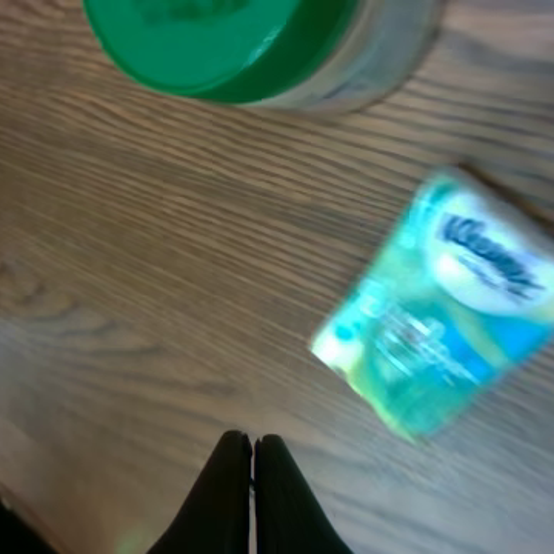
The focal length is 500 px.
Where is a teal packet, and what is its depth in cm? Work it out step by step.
Position in the image: (471, 290)
Edge pixels: (376, 408), (527, 218)
Span in the image = √((527 - 376)² + (408 - 218)²) = 243 px
Actual span ≈ 7.3 cm
Depth = focal length · actual span / span in the image = 500 · 7.3 / 243 = 15.0 cm
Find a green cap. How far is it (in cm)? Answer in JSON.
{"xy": [222, 51], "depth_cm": 10.4}
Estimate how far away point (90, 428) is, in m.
0.30
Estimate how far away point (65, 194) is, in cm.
26.9
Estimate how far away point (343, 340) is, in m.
0.16
